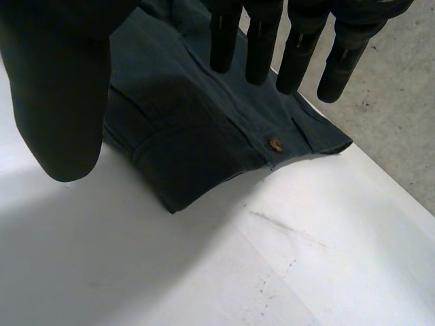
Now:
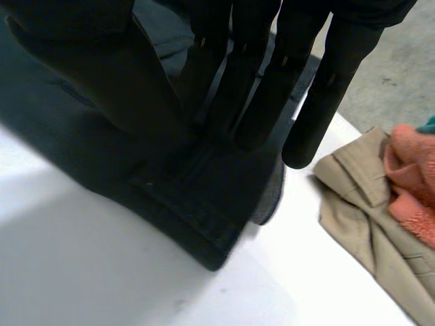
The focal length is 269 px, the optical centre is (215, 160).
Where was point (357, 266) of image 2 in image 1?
out of view
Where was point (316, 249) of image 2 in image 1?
out of view
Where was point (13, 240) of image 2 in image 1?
out of view
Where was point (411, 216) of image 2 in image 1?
out of view
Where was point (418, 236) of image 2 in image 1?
out of view
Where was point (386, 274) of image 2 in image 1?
out of view
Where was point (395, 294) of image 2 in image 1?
out of view
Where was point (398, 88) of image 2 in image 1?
out of view
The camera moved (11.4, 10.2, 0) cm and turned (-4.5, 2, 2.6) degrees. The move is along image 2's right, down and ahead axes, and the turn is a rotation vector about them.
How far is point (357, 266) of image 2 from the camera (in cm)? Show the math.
Match in image 1: out of view, so can't triangulate
Depth ≈ 20.0 cm
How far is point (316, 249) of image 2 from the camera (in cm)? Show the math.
Match in image 1: out of view, so can't triangulate
Depth ≈ 18.7 cm
